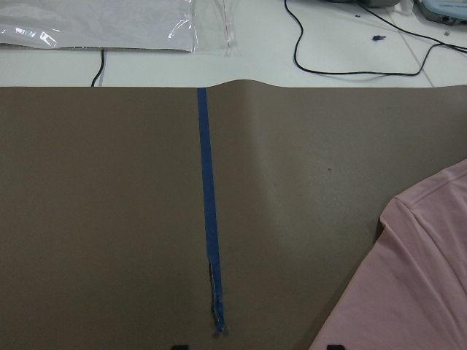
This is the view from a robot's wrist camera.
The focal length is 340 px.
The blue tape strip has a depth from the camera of 28.7 centimetres.
